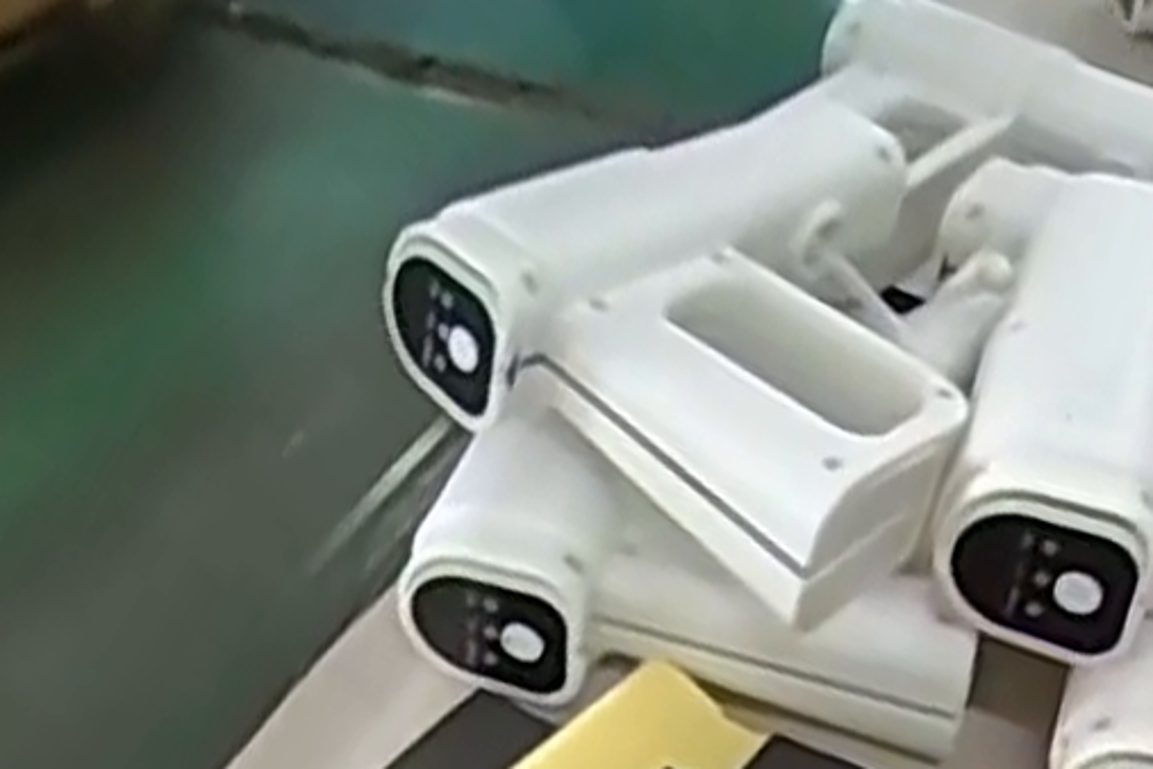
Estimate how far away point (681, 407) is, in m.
0.553
